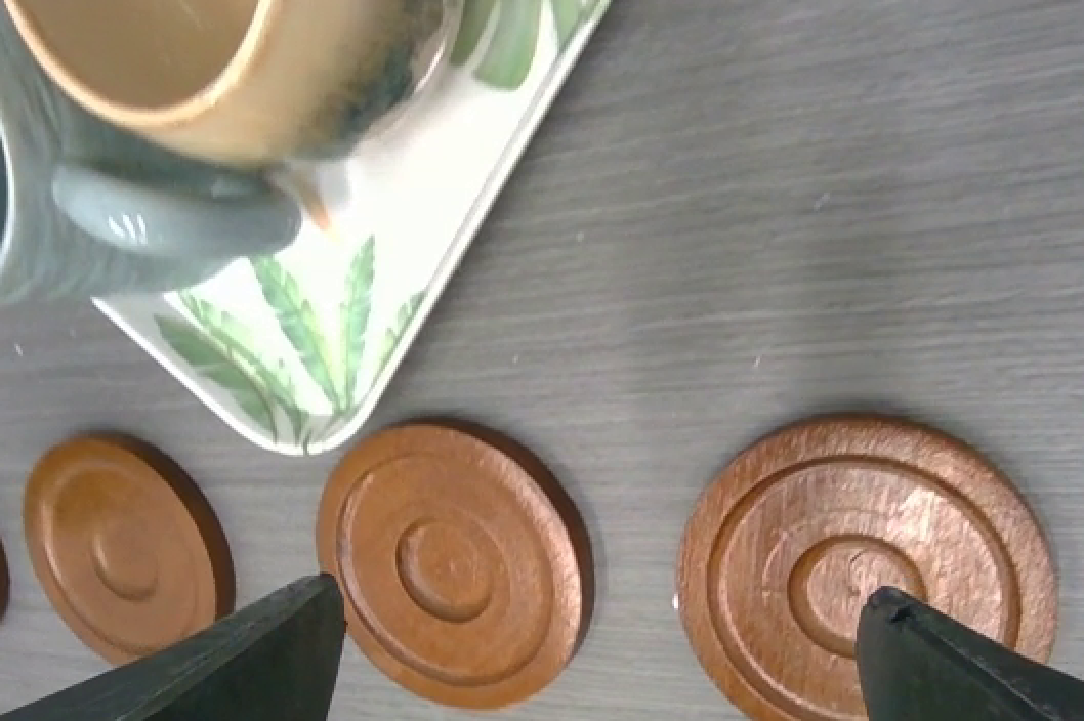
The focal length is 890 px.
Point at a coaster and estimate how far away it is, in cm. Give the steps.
Location: (855, 504)
Endpoints: (703, 665), (1011, 487)
Size in pixels = sqrt((1011 - 703)**2 + (665 - 487)**2) = 356 px
Physical size ~ 10.8 cm
Distance from the camera = focal length * physical size / size in pixels = 890 * 10.8 / 356 = 27.0 cm
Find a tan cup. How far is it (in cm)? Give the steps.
Location: (251, 78)
Endpoints: (52, 78), (425, 78)
Size in pixels = 425 - 52 = 373 px
Physical size ~ 8.5 cm
Distance from the camera = focal length * physical size / size in pixels = 890 * 8.5 / 373 = 20.3 cm
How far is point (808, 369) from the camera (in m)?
0.257
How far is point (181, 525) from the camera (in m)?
0.360
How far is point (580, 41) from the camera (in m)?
0.238
